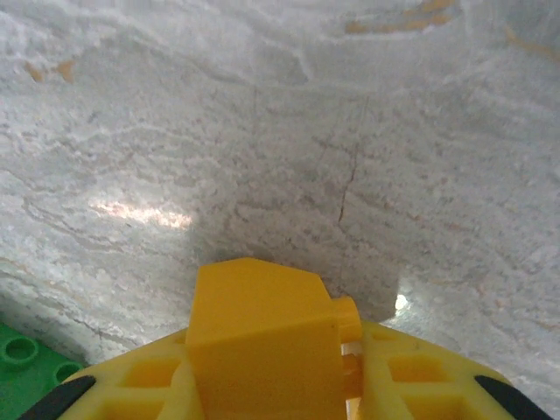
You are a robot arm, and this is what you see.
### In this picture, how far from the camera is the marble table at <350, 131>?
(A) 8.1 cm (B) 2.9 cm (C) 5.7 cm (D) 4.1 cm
A

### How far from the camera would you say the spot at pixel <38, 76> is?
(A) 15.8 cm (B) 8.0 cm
B

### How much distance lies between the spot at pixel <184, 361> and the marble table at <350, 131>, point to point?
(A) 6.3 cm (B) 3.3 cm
A

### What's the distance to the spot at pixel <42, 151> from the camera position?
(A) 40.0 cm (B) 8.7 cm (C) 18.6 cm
B

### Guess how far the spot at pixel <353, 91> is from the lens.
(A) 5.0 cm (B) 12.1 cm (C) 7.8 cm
C

